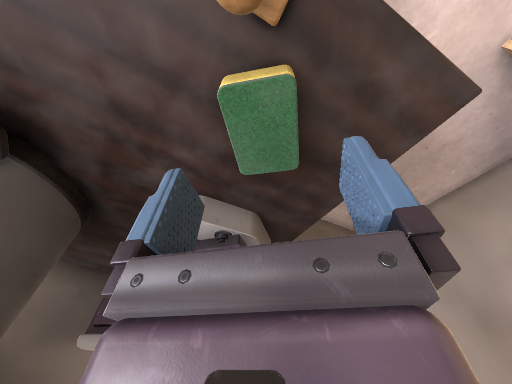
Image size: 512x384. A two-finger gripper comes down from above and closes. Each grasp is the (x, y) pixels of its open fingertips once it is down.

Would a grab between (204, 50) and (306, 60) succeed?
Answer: No

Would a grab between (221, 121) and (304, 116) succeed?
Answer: Yes

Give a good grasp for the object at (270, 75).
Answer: [[222, 128], [306, 115]]

